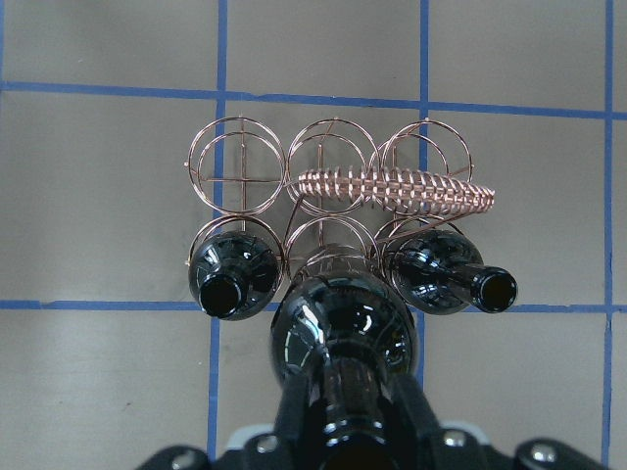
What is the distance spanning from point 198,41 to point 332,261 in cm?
36.9

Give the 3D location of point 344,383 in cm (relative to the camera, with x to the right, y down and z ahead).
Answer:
(0.8, 4.8, 14.5)

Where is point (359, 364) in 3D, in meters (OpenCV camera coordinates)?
(0.014, 0.048, 0.162)

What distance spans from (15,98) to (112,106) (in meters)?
0.10

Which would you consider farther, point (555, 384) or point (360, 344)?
point (555, 384)

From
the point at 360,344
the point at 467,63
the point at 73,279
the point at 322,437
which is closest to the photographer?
the point at 322,437

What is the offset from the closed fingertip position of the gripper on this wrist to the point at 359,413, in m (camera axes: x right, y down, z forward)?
(0.000, -0.010, -0.034)

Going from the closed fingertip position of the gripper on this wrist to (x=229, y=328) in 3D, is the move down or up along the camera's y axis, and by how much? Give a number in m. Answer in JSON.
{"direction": "down", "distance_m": 0.049}

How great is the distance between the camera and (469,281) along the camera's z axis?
0.958ft

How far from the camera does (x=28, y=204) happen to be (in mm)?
493

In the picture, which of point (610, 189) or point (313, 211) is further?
point (610, 189)

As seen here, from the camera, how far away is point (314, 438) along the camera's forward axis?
0.391ft

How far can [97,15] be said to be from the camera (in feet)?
1.64

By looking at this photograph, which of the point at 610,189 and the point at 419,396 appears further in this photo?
the point at 610,189

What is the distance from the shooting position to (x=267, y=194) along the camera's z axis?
516mm

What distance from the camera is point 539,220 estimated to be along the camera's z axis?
1.793 ft

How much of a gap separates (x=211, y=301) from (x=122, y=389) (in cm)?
31.7

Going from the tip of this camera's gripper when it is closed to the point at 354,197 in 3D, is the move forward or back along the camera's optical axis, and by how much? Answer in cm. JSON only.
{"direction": "forward", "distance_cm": 4.2}

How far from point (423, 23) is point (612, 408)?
1.716ft

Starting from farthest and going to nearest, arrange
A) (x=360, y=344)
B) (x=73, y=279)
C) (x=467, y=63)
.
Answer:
(x=467, y=63) → (x=73, y=279) → (x=360, y=344)

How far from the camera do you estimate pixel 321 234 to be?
0.52 metres

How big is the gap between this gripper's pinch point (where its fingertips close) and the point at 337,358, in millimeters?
16

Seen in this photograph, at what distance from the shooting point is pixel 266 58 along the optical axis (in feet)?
1.69

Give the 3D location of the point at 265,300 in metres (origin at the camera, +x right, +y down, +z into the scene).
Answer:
(-0.041, 0.053, 0.352)

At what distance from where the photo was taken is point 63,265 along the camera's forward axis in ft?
1.63

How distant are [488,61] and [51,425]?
65.0cm

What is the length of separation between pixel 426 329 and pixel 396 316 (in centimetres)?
35.0
